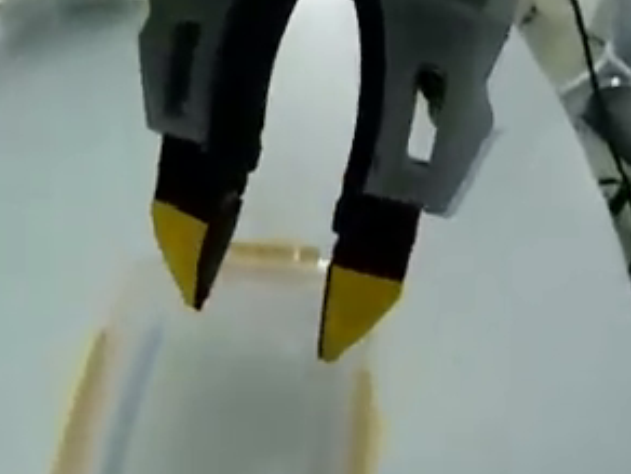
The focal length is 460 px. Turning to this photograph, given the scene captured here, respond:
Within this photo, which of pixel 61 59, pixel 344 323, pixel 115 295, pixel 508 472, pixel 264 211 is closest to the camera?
pixel 344 323

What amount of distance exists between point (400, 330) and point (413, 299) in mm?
24

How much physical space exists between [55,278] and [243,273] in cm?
12.1

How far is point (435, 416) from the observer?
9.25 inches

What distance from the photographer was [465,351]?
262 mm

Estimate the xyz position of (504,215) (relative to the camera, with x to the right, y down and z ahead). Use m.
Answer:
(0.148, -0.021, 0.337)

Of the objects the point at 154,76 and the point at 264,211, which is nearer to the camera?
the point at 154,76

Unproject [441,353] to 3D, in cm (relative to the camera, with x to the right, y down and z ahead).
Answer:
(7.6, 6.5, 25.9)

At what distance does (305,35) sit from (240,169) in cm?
38.4

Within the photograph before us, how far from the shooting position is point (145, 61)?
0.12m

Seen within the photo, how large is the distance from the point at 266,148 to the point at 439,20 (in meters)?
0.26

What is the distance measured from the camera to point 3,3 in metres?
0.55

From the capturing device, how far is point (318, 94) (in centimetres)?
39.9

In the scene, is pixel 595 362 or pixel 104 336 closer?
pixel 104 336

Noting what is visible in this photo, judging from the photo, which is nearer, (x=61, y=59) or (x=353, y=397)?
(x=353, y=397)

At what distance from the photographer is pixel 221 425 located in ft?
0.71

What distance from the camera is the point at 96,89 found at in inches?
15.06

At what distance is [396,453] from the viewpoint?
0.721 feet

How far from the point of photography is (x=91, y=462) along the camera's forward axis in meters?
0.19

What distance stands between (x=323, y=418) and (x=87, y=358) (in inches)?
5.31

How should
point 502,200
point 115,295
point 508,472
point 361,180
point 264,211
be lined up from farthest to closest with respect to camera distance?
1. point 502,200
2. point 264,211
3. point 115,295
4. point 508,472
5. point 361,180

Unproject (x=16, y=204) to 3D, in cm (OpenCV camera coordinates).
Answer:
(-21.8, -3.2, 29.0)

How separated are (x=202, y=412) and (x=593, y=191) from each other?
391 millimetres
